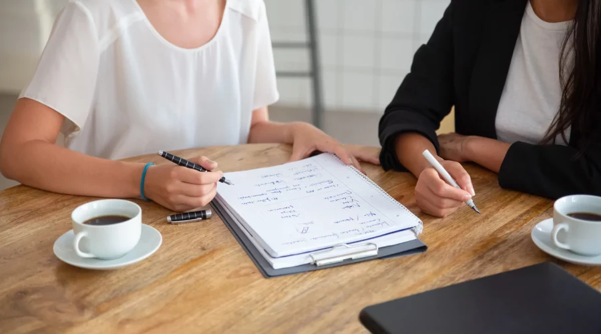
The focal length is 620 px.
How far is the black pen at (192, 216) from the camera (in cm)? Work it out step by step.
Opposite edges: (166, 219), (212, 214)
Actual span across the view ≈ 8.2 cm
Span in the image = √((212 − 166)² + (219 − 214)²) = 46 px
Depth = focal length × actual span / span in the image = 620 × 8.2 / 46 = 110.5 cm
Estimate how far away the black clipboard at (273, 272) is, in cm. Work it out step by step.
Opposite edges: (210, 206), (427, 246)
Actual span across the view ≈ 35.6 cm
Span in the image = √((427 − 210)² + (246 − 206)²) = 221 px
Depth = focal length × actual span / span in the image = 620 × 35.6 / 221 = 99.9 cm
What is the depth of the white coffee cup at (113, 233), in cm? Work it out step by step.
Opposite edges: (72, 229), (141, 229)
Actual span across the view ≈ 10.5 cm
Span in the image = 141 − 72 = 69 px
Depth = focal length × actual span / span in the image = 620 × 10.5 / 69 = 94.3 cm
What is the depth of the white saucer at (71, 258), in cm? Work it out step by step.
Opposite edges: (52, 249), (162, 240)
Actual span across the view ≈ 17.3 cm
Span in the image = √((162 − 52)² + (249 − 240)²) = 110 px
Depth = focal length × actual span / span in the image = 620 × 17.3 / 110 = 97.5 cm
